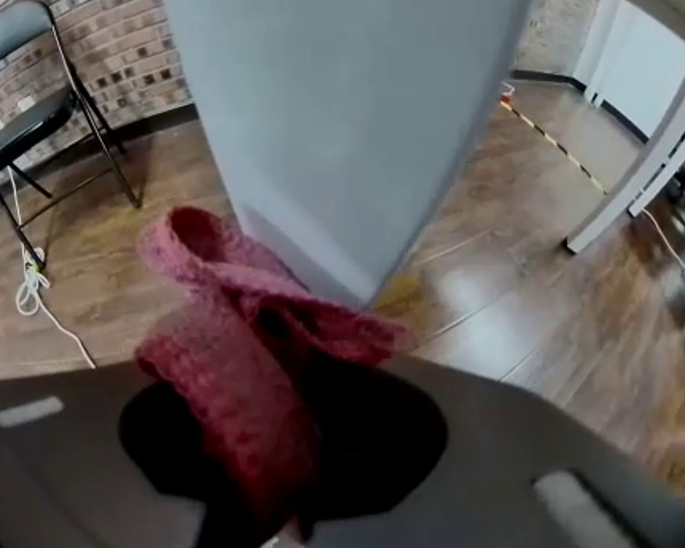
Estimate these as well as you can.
Roughly how far is the spot at [155, 314] from the spot at [163, 300] in the actual scene? (Unit: mm) No need to be exact. Reply in plain English.
40 millimeters or so.
whats closer to the camera the spot at [469, 289] or the spot at [155, 314]
Reply in plain English.
It's the spot at [155, 314].
which one closer to camera, the spot at [107, 61] or the spot at [174, 126]? Reply in plain English.
The spot at [107, 61] is nearer.
How far from the camera would you say the spot at [128, 242] is? (Unit: mm) No need to be exact. Reply in plain English.
535 millimeters.
